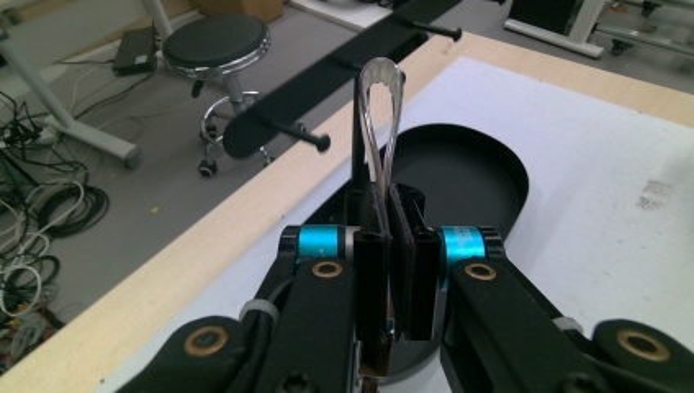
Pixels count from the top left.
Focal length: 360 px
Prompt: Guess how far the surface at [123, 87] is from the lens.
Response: I'd say 1.76 meters.

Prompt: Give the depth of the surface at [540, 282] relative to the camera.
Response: About 0.32 meters.

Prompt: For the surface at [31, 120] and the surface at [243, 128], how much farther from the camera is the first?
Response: It's 1.36 meters deeper.

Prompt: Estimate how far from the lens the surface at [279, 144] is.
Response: I'd estimate 1.41 meters.

